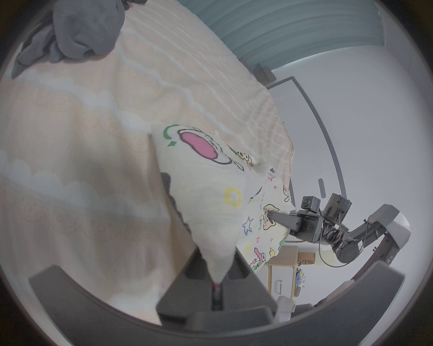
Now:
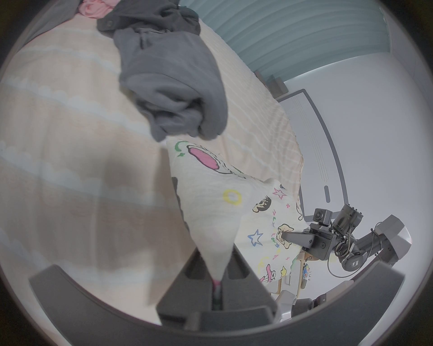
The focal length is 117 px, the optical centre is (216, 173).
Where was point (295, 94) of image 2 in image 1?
[283, 82]
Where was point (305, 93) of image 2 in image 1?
[295, 80]
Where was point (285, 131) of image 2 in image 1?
[271, 113]
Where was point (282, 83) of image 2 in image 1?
[269, 72]
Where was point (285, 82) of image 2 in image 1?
[272, 70]
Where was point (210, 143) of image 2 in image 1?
[81, 66]
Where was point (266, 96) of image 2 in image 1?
[248, 77]
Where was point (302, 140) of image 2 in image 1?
[291, 129]
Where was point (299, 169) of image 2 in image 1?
[289, 158]
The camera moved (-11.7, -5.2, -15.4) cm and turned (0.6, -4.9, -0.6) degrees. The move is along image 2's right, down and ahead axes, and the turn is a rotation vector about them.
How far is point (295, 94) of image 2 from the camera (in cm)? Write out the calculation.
Same point in image 1: (283, 82)
Lens distortion: too large to triangulate
Depth by eye ~ 113.1 cm
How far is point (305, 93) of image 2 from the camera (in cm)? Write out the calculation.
Same point in image 1: (295, 80)
Lens distortion: too large to triangulate
Depth by eye ~ 103.6 cm
